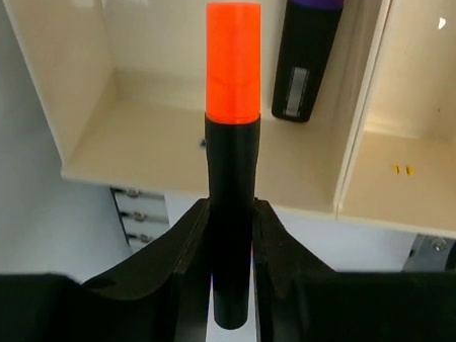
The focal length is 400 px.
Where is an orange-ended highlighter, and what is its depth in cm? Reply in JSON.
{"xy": [232, 112], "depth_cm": 10.7}
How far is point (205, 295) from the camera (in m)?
0.13
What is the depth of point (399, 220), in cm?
19.8
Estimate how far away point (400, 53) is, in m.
0.21
